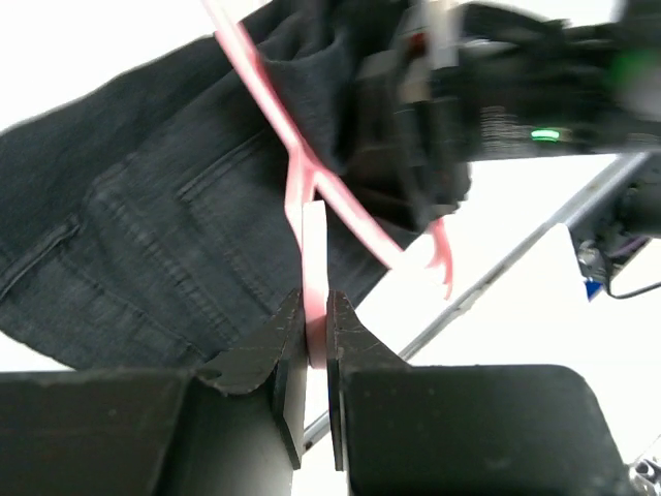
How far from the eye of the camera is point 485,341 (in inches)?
17.00

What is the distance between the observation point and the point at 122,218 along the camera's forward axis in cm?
22.2

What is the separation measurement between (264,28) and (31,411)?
27.7cm

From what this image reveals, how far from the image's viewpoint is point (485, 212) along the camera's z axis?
39.0cm

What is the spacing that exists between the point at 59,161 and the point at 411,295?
0.943 ft

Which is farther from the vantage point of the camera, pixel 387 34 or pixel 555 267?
pixel 555 267

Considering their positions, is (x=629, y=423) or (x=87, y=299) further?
(x=629, y=423)

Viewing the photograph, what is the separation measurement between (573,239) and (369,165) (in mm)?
345

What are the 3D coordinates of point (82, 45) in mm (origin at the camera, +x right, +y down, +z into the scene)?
(-147, -121, 233)

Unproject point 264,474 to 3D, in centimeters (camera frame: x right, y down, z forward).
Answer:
(-1.1, 3.7, 6.7)

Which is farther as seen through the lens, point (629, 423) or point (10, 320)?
point (629, 423)

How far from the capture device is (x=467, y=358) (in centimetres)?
42.6

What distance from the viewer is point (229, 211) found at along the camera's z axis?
248 mm

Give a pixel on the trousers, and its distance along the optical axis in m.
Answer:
(155,227), 0.230 m

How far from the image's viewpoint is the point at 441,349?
0.408 m

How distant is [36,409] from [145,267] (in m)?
0.218

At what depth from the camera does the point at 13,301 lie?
8.52 inches

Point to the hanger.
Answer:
(298,155)

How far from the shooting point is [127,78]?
242 mm
